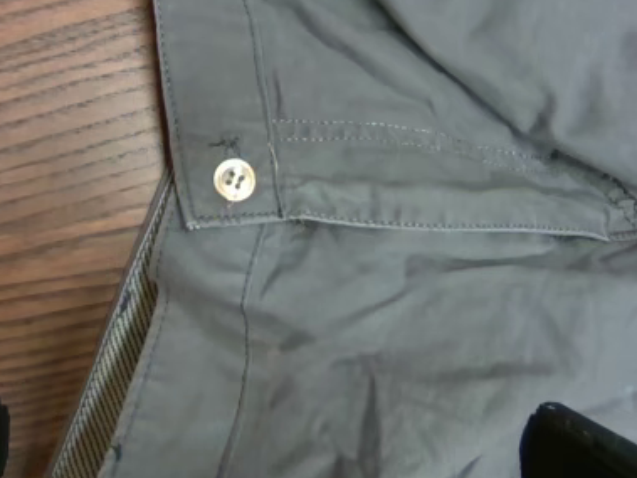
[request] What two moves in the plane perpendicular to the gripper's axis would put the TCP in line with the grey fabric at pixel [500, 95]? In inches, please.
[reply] To line the gripper up with the grey fabric at pixel [500, 95] in its own frame, it should move 3.9 inches right and 0.8 inches up.
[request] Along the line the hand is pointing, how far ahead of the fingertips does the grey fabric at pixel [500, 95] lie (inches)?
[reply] Along where the gripper points, the separation between its tips and the grey fabric at pixel [500, 95] is 6.5 inches.
